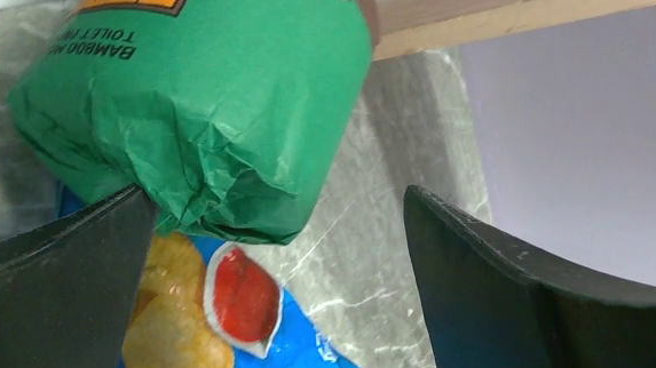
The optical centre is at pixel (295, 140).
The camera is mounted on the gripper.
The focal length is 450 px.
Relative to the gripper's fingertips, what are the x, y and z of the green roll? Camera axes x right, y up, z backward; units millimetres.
(-20, 34, 29)
